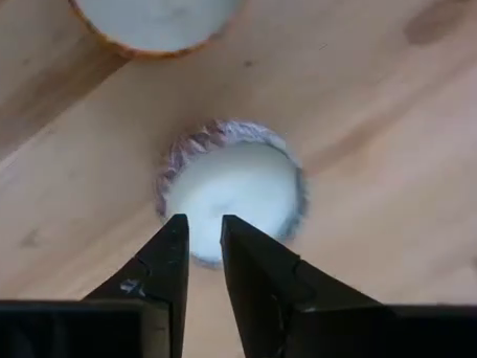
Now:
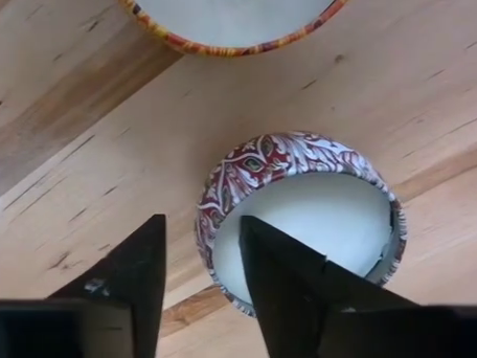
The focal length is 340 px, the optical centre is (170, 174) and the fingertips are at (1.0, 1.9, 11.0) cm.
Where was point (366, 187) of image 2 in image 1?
[280, 157]
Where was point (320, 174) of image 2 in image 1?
[248, 145]
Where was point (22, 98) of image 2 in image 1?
out of view
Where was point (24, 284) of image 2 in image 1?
out of view
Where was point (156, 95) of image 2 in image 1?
[110, 91]
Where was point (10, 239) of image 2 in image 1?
out of view
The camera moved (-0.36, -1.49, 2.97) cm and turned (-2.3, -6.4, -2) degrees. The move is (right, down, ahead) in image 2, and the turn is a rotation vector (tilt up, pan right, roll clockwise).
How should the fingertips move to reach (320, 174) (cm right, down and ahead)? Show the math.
In image 1: (248, 145)
Lens distortion: small
Corrected for the turn = (248, 145) rotated by (2.3, 6.4, 2) degrees = (291, 134)
Shift in y = 134 − 174 = -40 px
Pixels from centre = 134 − 174 = -40 px
Depth = (focal length × move down − pixels from centre × move ahead) / shift = (340 × (-1.49) − (-40) × 2.97) / (-40) = (-506.6 − (-118.8)) / (-40) = -387.8 / (-40) = 9.7 cm
Right of the camera = (x − centre x) × depth / focal length = (320 − 170) × 9.7 / 340 = 4.3 cm
Down from the camera = (y − centre y) × depth / focal length = (174 − 174) × 9.7 / 340 = 0.0 cm
From the fingertips = (right, down, depth) − fingertips = (4.3, 0.0, 9.7) − (1.0, 1.9, 11.0) = (3.3, -1.9, -1.3) cm
Between the fingers? no
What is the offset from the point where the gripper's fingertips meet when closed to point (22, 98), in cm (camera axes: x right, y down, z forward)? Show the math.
In image 1: out of view, so can't triangulate
Depth by eye ≈ 11.6 cm
Right of the camera = (x − centre x) × depth / focal length = (22 − 170) × 11.6 / 340 = -5.0 cm
Down from the camera = (y − centre y) × depth / focal length = (98 − 174) × 11.6 / 340 = -2.6 cm
From the fingertips = (right, down, depth) − fingertips = (-5.0, -2.6, 11.6) − (1.0, 1.9, 11.0) = (-6.0, -4.5, 0.6) cm
Between the fingers? no
